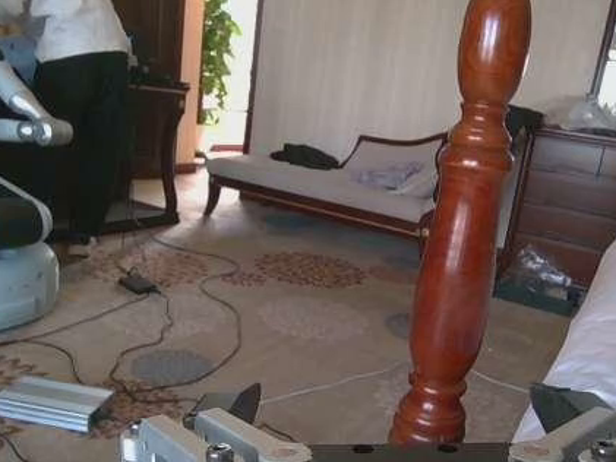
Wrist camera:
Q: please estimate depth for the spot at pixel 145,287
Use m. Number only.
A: 2.39
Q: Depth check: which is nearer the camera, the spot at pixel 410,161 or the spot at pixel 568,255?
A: spot at pixel 568,255
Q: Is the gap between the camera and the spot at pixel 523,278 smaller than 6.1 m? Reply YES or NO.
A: YES
